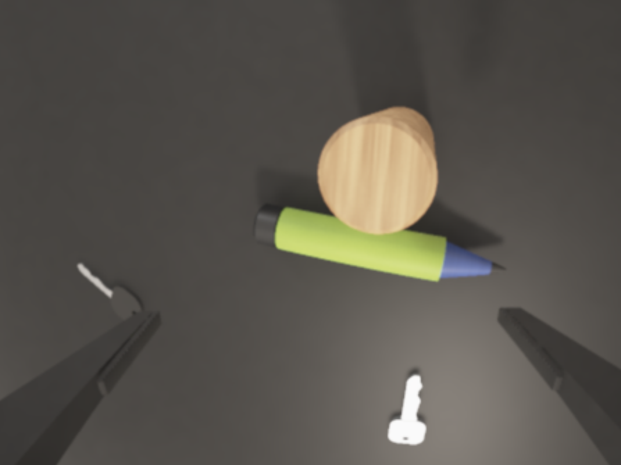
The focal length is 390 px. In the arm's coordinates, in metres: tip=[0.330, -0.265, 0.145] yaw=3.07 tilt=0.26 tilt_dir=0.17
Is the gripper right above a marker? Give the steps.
Marker: at (367, 247)
Going straight down, the gripper lands at: (363, 250)
Offset right in the image ~ 0.001 m
Offset up in the image ~ 0.001 m
Image right, in the arm's axes = (cos(yaw), sin(yaw)) = (cos(3.07), sin(3.07)) = (-0.997, 0.072)
Image up, in the arm's axes = (-sin(yaw), cos(yaw)) = (-0.072, -0.997)
Move = offset right * image right + offset up * image up = 0.001 * (-0.997, 0.072) + 0.001 * (-0.072, -0.997) = (-0.001, -0.001) m
New position = tip + move = (0.330, -0.265) + (-0.001, -0.001) = (0.329, -0.266) m
Distance to move = sqrt((-0.001)**2 + (-0.001)**2) = 0.001 m
Lined up (within 0.02 m)? 0.001 < 0.02, so yes
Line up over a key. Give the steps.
Key: at (409, 421)
Going straight down, the gripper lands at: (363, 250)
Offset right in the image ~ 0.024 m
Offset up in the image ~ -0.103 m
Image right, in the arm's axes = (cos(yaw), sin(yaw)) = (cos(3.07), sin(3.07)) = (-0.997, 0.072)
Image up, in the arm's axes = (-sin(yaw), cos(yaw)) = (-0.072, -0.997)
Move = offset right * image right + offset up * image up = 0.024 * (-0.997, 0.072) + (-0.103) * (-0.072, -0.997) = (-0.017, 0.104) m
New position = tip + move = (0.330, -0.265) + (-0.017, 0.104) = (0.313, -0.161) m
Distance to move = sqrt((-0.017)**2 + 0.104**2) = 0.105 m
Lined up already (within 0.02 m)? 0.105 >= 0.02, so no
